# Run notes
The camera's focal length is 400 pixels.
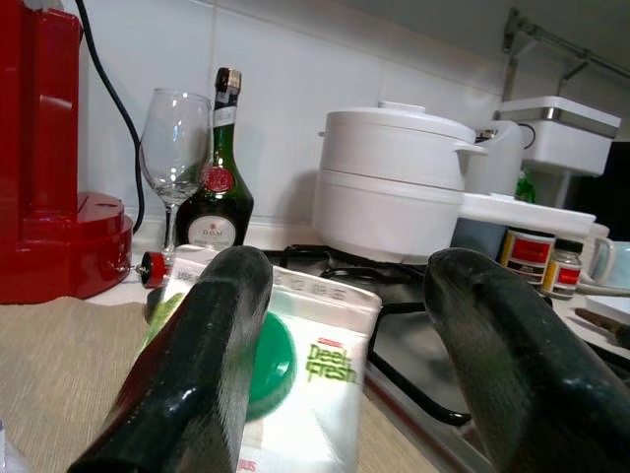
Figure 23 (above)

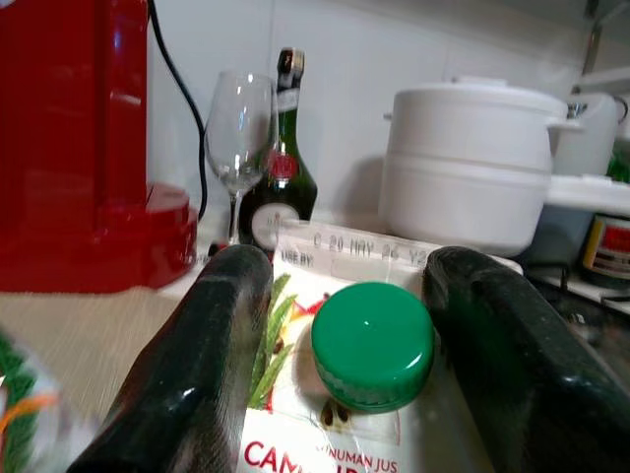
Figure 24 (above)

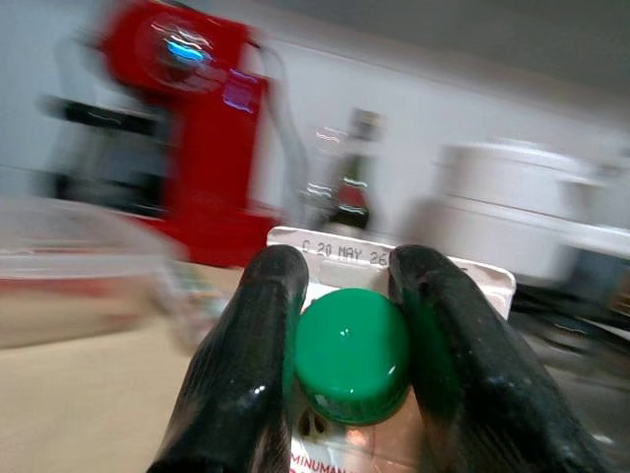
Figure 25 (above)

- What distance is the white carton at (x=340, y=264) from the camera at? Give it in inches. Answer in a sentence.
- The estimated depth of the white carton at (x=340, y=264) from the camera is 4.5 inches.
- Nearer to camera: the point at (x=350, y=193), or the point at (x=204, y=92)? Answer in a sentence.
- Comparing how far the point at (x=350, y=193) and the point at (x=204, y=92) are from the camera, the nearer is the point at (x=204, y=92).
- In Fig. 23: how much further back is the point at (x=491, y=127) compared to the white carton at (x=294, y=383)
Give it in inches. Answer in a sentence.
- The point at (x=491, y=127) sits deeper in the scene than the white carton at (x=294, y=383), by 19.7 inches.
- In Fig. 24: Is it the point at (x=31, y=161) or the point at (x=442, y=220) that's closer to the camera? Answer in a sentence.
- Of the two, the point at (x=31, y=161) and the point at (x=442, y=220), the one nearest the camera is the point at (x=31, y=161).
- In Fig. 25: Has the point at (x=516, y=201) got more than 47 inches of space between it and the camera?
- nope
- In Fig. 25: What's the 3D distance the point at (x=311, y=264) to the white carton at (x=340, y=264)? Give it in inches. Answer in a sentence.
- In the real scene, the point at (x=311, y=264) and the white carton at (x=340, y=264) are separated by 0.3 inches, point to point.
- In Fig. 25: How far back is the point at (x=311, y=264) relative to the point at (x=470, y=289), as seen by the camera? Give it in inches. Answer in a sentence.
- Relative to the camera, the point at (x=311, y=264) is deeper than the point at (x=470, y=289) by 1.7 inches.
